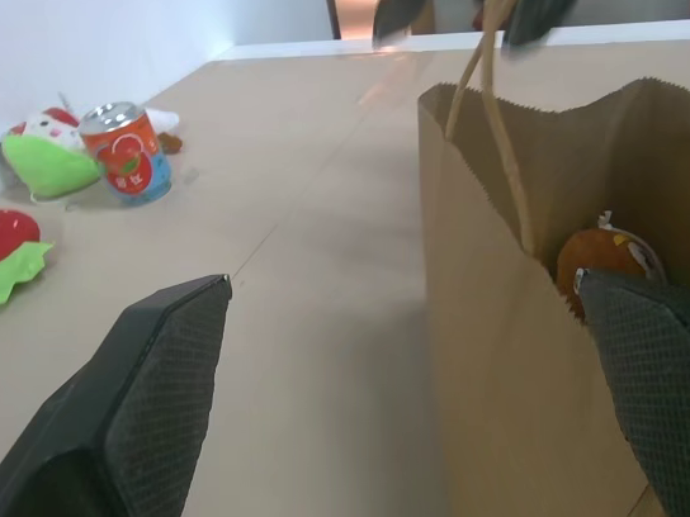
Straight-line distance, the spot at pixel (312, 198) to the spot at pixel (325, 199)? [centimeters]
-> 1.3 centimeters.
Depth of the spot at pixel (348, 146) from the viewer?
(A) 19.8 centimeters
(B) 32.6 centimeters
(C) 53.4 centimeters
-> C
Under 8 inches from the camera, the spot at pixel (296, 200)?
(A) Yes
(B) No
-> B
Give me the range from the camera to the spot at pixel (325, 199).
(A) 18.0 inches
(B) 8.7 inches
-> A
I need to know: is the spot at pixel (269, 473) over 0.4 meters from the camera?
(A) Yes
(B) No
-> B
